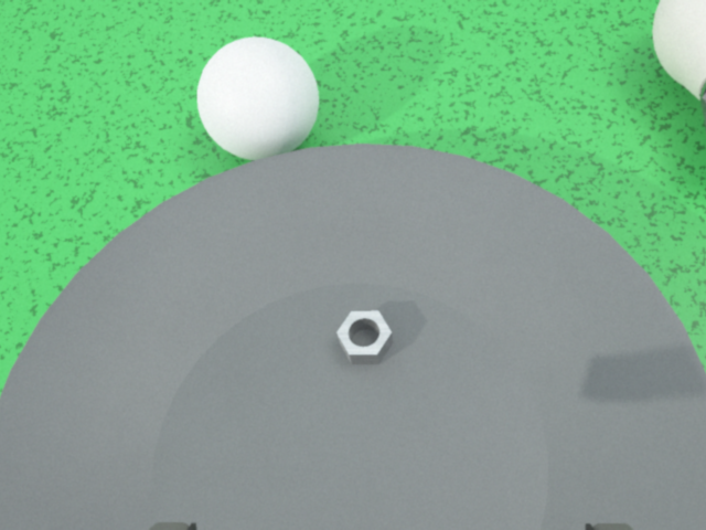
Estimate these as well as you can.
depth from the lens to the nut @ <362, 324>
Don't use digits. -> Twenty-seven centimetres.
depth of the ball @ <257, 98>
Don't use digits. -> Twenty-nine centimetres.
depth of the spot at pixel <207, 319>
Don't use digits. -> Twenty-eight centimetres.
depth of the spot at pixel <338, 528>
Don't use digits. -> Twenty-four centimetres.
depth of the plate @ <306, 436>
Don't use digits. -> Twenty-six centimetres.
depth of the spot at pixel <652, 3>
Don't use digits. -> Thirty-five centimetres.
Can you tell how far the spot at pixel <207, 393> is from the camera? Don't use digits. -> Twenty-seven centimetres.
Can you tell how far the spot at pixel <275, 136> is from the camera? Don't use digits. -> Thirty centimetres.
